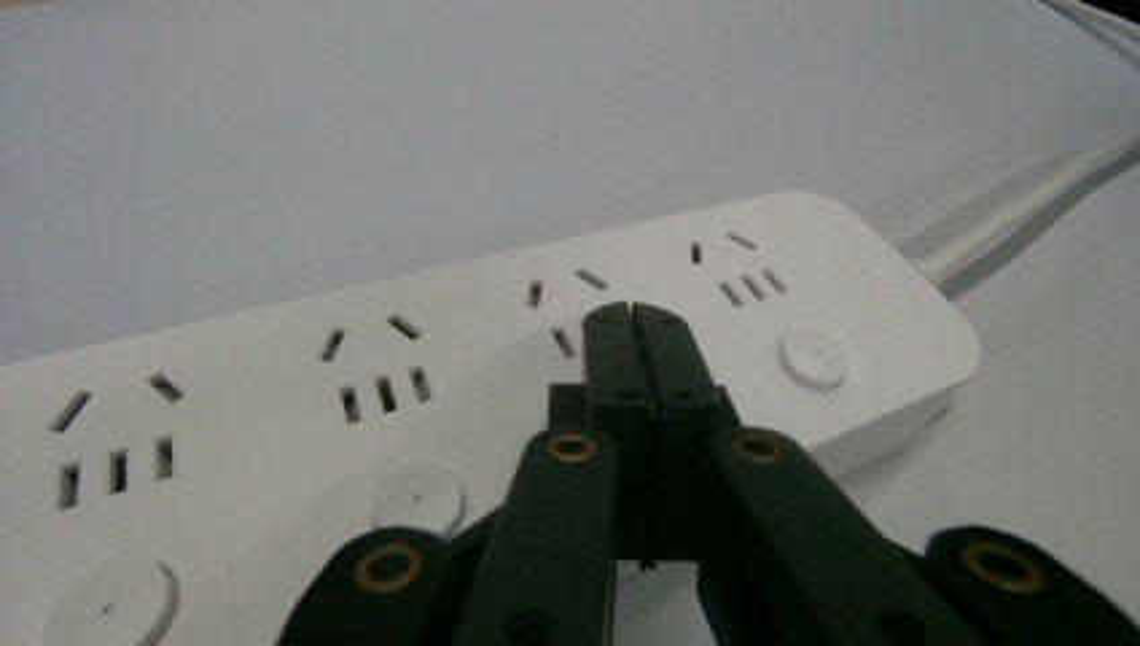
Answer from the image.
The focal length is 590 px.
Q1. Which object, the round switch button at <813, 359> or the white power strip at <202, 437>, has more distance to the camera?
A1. the round switch button

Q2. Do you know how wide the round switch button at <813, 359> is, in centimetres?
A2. 1.5 centimeters

